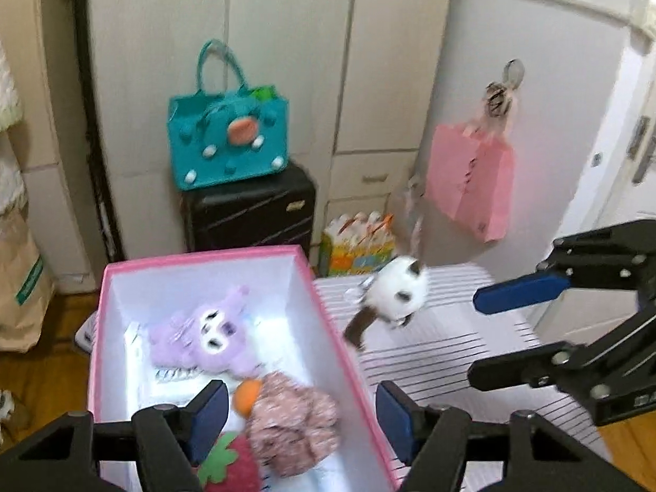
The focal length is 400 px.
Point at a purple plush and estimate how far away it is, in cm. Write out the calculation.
Location: (209, 340)
Endpoints: (151, 346), (246, 331)
Apparent span = sqrt((246 - 151)^2 + (346 - 331)^2) = 96 px
Real span: about 10.1 cm
Distance = focal length * real span / apparent span = 400 * 10.1 / 96 = 42.1 cm
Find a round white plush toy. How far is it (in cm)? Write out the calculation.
Location: (396, 293)
Endpoints: (353, 344), (421, 264)
Apparent span = sqrt((421 - 353)^2 + (344 - 264)^2) = 105 px
Real span: about 13.3 cm
Distance = focal length * real span / apparent span = 400 * 13.3 / 105 = 50.7 cm
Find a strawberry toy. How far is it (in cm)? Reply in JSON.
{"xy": [229, 469], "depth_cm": 29.2}
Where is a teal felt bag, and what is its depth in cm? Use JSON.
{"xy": [229, 136], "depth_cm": 86.1}
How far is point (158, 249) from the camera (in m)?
1.25
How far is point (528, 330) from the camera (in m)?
0.52
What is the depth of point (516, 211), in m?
0.94
